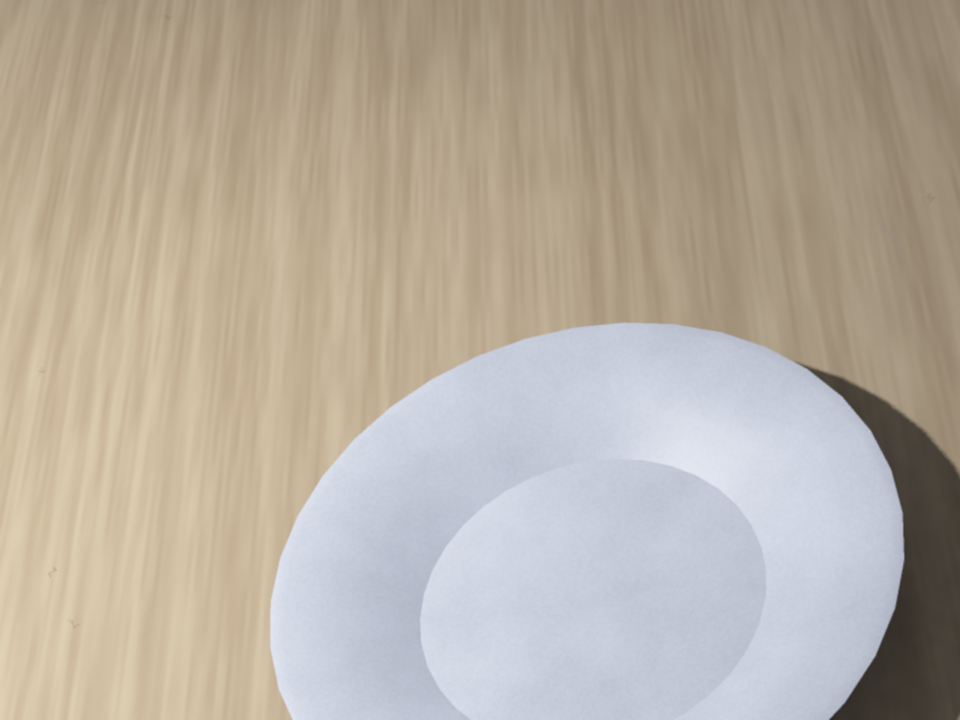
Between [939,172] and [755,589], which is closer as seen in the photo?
[755,589]

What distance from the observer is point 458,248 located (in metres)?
0.58

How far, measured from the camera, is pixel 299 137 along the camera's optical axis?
636 mm

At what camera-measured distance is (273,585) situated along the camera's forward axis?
51.6 cm

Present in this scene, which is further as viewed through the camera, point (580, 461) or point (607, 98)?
point (607, 98)

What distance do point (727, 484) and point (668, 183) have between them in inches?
4.55

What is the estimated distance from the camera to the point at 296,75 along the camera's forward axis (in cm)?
65.8

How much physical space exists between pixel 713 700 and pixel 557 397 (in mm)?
96

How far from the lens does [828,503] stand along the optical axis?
1.551 feet

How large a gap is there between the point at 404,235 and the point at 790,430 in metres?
0.15

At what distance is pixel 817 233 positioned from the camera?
1.806ft

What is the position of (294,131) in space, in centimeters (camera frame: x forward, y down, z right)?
(63.8, -7.0, -5.7)

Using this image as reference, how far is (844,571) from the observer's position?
1.503 ft

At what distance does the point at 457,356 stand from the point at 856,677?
161 millimetres

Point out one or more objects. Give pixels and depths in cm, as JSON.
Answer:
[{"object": "plate", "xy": [595, 541], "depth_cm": 49.4}]

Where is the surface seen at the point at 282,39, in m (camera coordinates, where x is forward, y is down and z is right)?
(0.673, -0.103, -0.064)

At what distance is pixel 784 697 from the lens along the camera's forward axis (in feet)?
1.44

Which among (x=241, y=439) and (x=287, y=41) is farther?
(x=287, y=41)
